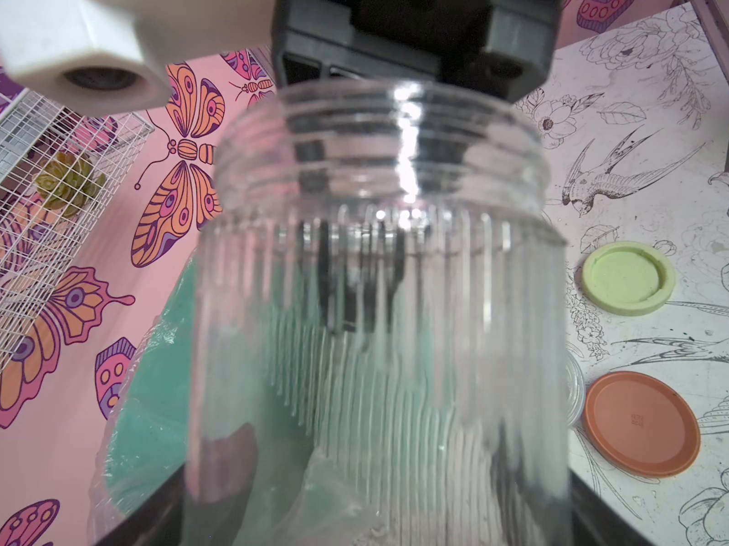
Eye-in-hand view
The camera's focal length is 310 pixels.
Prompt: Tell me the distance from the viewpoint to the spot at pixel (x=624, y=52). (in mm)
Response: 458

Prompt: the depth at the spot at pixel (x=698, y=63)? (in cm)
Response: 39.4

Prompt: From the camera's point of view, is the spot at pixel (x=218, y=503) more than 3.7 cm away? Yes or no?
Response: yes

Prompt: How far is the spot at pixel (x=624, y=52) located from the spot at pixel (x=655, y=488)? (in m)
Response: 0.558

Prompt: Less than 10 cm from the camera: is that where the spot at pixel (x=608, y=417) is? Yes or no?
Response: no

